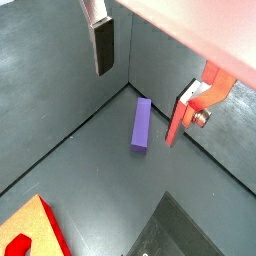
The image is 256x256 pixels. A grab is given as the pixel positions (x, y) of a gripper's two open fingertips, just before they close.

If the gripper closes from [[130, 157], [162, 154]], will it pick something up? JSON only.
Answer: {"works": false, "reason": "slips"}

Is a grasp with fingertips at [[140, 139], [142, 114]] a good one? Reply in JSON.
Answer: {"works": false, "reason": "too_narrow"}

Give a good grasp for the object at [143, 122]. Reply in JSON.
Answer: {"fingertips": [[129, 123], [153, 128]]}

